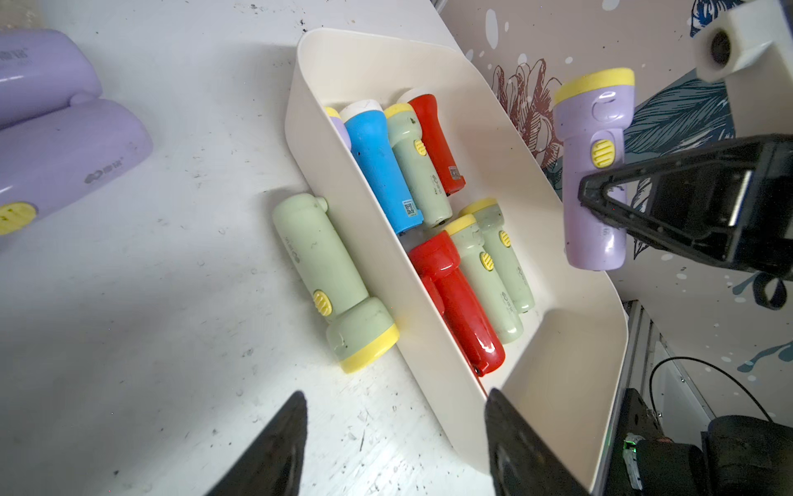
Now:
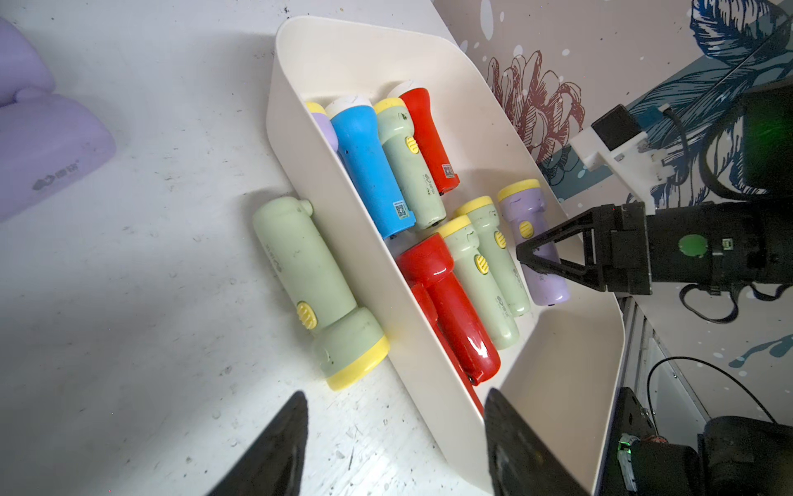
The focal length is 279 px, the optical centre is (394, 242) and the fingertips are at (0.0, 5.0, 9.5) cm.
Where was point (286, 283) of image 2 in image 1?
[303, 273]
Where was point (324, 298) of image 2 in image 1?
[338, 287]
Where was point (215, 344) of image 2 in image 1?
[238, 327]
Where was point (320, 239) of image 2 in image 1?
[334, 233]
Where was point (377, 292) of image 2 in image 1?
[388, 283]
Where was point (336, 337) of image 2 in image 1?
[350, 324]
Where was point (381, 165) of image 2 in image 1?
[391, 166]
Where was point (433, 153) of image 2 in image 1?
[440, 156]
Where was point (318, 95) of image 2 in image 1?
[334, 100]
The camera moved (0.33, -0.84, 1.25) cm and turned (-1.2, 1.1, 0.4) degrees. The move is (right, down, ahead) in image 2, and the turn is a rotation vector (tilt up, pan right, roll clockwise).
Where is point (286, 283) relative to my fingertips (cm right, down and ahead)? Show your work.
Same point in image 1: (303, 273)
Lens distortion: small
Corrected for the turn = (303, 273) rotated by (1.2, -1.1, -0.4) degrees = (297, 268)
Disparity in y = 268 - 283 = -15 px
Pixels from centre = 268 - 242 = 26 px
Depth = (focal length × move down - pixels from centre × move ahead) / disparity = (279 × (-0.84) - 26 × 1.25) / (-15) = (-234.36 - 32.5) / (-15) = -266.86 / (-15) = 17.8 cm
Right of the camera ≈ -6.8 cm
Down from the camera ≈ 2.4 cm
From the fingertips = (right, down, depth) - fingertips = (-6.8, 2.4, 17.8) - (0.0, 5.0, 9.5) = (-6.8, -2.6, 8.3) cm
Between the fingers? no
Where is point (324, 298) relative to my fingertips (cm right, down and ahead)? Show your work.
Same point in image 1: (338, 287)
Lens distortion: small
Corrected for the turn = (338, 287) rotated by (1.2, -1.1, -0.4) degrees = (333, 282)
Disparity in y = 282 - 298 = -16 px
Pixels from centre = 282 - 242 = 40 px
Depth = (focal length × move down - pixels from centre × move ahead) / disparity = (279 × (-0.84) - 40 × 1.25) / (-16) = (-234.36 - 50) / (-16) = -284.36 / (-16) = 17.8 cm
Right of the camera ≈ -4.5 cm
Down from the camera ≈ 3.4 cm
From the fingertips = (right, down, depth) - fingertips = (-4.5, 3.4, 17.8) - (0.0, 5.0, 9.5) = (-4.5, -1.6, 8.3) cm
Between the fingers? no
